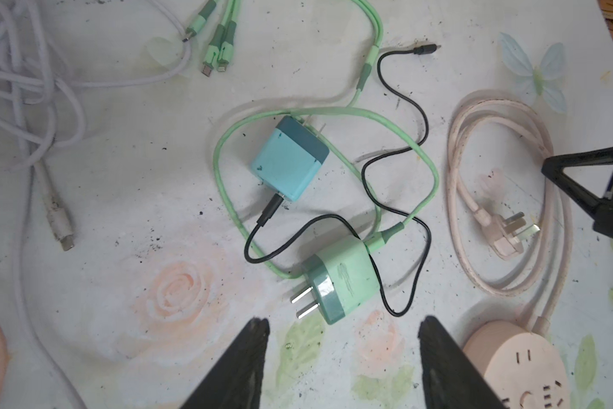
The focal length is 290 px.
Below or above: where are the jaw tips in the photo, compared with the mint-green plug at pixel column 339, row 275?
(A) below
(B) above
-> (A)
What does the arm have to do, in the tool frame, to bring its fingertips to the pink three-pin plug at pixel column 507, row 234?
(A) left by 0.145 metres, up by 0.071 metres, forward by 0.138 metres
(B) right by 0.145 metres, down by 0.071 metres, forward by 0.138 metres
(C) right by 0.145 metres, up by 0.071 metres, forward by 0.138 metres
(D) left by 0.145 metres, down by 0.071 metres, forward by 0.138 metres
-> (B)
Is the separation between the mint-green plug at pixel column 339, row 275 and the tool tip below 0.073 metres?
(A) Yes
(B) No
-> (B)
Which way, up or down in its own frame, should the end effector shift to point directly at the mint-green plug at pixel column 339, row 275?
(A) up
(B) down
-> (B)
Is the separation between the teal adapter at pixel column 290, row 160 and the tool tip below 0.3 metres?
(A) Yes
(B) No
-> (A)
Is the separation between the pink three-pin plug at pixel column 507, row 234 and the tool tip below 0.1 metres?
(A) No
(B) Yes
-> (A)
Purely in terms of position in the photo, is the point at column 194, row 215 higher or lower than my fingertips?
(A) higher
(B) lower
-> (A)
